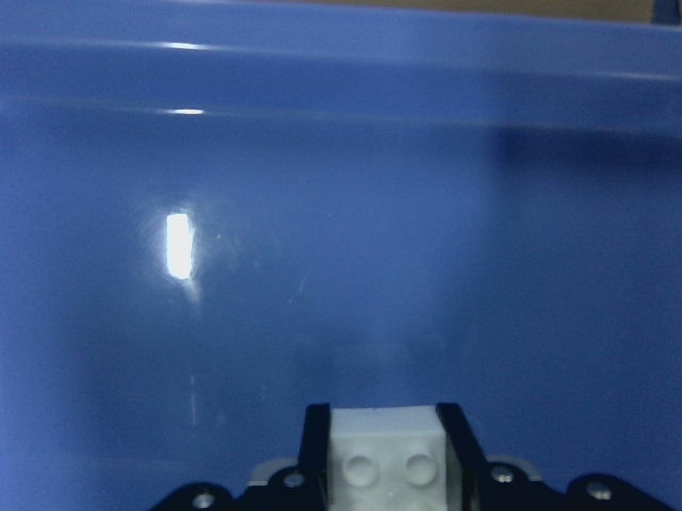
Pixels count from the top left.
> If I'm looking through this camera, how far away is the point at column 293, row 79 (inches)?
6 in
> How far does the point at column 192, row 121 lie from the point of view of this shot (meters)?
0.16 m
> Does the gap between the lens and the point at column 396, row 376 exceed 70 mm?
yes
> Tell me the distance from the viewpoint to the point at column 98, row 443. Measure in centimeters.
18 cm
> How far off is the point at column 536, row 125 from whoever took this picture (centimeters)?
16 cm
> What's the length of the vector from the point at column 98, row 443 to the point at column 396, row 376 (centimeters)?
11 cm
